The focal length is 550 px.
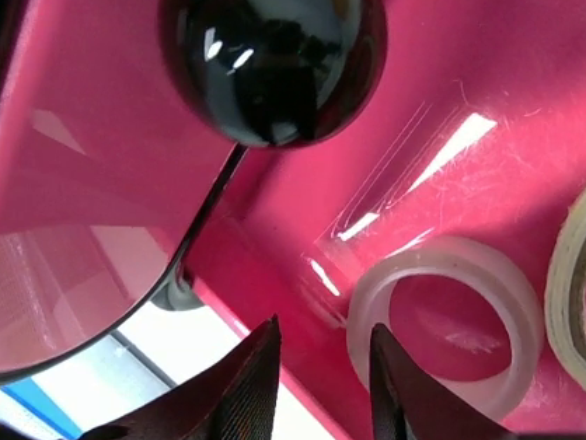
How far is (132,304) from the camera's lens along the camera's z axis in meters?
0.135

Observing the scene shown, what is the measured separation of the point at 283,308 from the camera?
0.165 meters

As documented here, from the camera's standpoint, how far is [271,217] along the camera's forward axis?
0.577 ft

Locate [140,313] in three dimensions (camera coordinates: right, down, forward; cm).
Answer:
(-6.7, 4.2, 24.7)

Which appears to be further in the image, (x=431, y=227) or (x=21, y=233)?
(x=431, y=227)

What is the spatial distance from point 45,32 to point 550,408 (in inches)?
5.71

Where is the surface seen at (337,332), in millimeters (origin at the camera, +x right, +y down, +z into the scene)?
(14, 35, 166)

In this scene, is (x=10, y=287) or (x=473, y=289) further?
(x=473, y=289)

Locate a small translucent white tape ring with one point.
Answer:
(445, 257)

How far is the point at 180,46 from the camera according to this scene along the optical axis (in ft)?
0.249

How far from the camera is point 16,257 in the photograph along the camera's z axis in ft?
0.301

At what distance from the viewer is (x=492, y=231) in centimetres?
14.3

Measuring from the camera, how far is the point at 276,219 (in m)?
0.175

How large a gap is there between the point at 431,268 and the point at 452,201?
22 millimetres

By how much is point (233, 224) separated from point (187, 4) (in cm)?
10.9

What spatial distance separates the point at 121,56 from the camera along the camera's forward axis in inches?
3.08

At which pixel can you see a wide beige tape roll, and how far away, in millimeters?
[572, 276], 115 millimeters

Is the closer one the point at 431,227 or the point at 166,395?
the point at 166,395

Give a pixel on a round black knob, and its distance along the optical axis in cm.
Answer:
(274, 31), 7.1 cm
